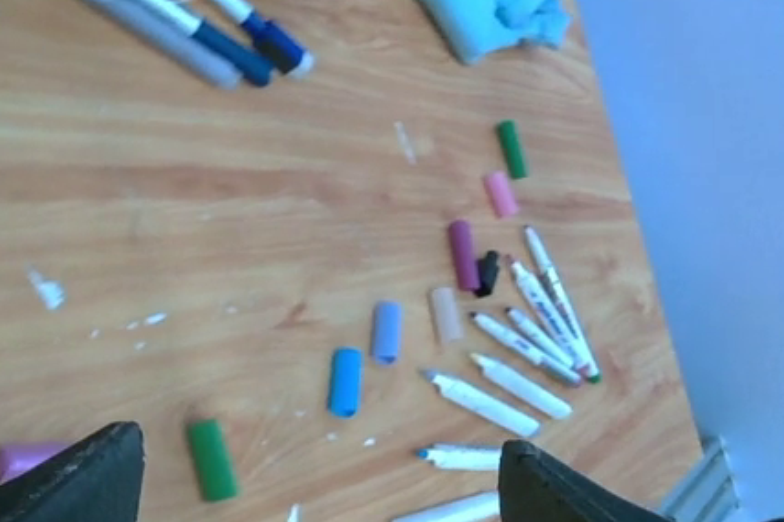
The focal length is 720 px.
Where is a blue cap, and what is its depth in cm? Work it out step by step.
Pixel: (343, 400)
Opposite edges: (343, 416), (346, 349)
Size in pixels = sqrt((346 - 343)**2 + (416 - 349)**2) = 67 px
True size ~ 3.2 cm
Depth = focal length * true size / size in pixels = 720 * 3.2 / 67 = 34.4 cm
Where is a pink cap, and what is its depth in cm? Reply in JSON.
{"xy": [499, 187], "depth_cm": 48.2}
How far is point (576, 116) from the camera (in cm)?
63.9
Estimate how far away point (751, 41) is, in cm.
66.2
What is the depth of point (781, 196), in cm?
66.8
